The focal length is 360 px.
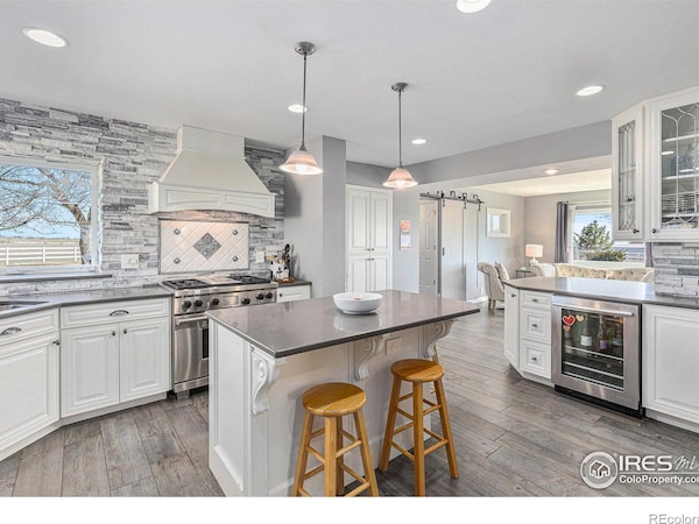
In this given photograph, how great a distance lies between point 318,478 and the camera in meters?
1.89

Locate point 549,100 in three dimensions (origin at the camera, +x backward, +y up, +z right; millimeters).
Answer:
(-2911, 1298, 1607)

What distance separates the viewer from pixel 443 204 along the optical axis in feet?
23.2

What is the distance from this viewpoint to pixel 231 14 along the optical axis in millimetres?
1829

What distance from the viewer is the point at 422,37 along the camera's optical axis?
2.03 m

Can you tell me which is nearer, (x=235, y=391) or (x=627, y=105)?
(x=235, y=391)

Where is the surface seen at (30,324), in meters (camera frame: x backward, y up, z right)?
(-2.39, -0.41, -2.09)

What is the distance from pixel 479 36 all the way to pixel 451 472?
2448mm

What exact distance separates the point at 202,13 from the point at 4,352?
2312mm

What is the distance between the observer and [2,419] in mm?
2219

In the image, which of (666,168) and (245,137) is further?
(245,137)

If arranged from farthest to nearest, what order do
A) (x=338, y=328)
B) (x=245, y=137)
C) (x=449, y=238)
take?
(x=449, y=238) → (x=245, y=137) → (x=338, y=328)

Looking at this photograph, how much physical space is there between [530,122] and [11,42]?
3.89 metres

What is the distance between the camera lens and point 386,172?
17.6ft

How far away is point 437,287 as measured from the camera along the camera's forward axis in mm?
7088

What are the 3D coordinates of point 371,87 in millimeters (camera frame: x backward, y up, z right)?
(-2662, 1279, 158)

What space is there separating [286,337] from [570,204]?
867 centimetres

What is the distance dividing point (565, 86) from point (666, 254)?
1.68m

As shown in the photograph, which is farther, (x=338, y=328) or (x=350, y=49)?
(x=350, y=49)

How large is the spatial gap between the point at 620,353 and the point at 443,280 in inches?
169

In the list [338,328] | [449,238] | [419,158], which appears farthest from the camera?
[449,238]

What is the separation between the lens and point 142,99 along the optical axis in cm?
286

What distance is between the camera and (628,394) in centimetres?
278
